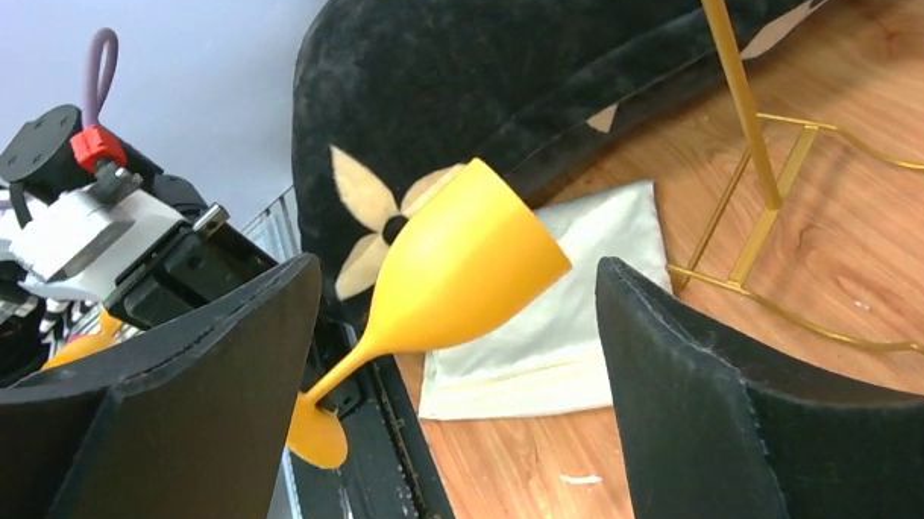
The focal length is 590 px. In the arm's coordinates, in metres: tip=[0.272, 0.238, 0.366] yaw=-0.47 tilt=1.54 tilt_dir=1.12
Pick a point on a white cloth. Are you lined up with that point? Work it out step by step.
White cloth: at (537, 364)
Where the gripper would land, going straight down: (732, 509)
Error right in the image ≈ -0.125 m
Error up in the image ≈ 0.118 m
Image right, in the arm's axes = (cos(yaw), sin(yaw)) = (cos(-0.47), sin(-0.47)) = (0.892, -0.453)
Image up, in the arm's axes = (-sin(yaw), cos(yaw)) = (0.453, 0.892)
Move = error right × image right + error up × image up = -0.125 × (0.892, -0.453) + 0.118 × (0.453, 0.892) = (-0.058, 0.162) m
Target = tip + move = (0.272, 0.238) + (-0.058, 0.162) = (0.214, 0.400) m
Distance to move = √((-0.058)² + 0.162²) = 0.172 m
Lined up (within 0.02 m)? 0.172 ≥ 0.02, so no
